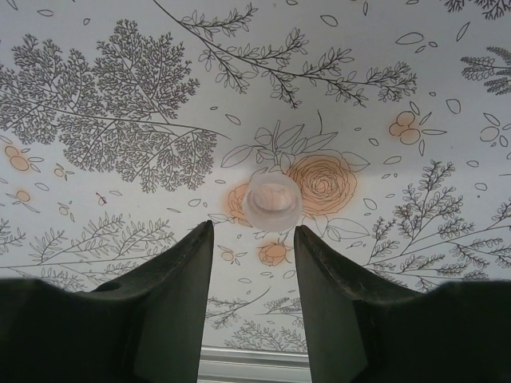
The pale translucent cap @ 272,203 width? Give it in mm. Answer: Just about 34 mm.
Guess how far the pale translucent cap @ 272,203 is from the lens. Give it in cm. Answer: 18.3 cm from the camera.
